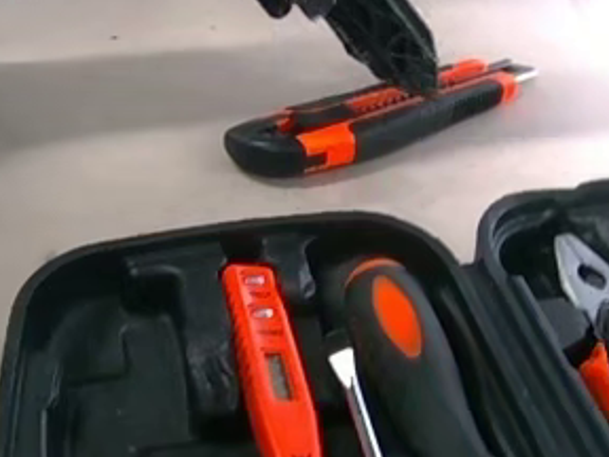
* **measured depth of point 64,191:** 32.2 centimetres
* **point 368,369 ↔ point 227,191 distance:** 11.0 centimetres
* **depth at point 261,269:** 26.4 centimetres
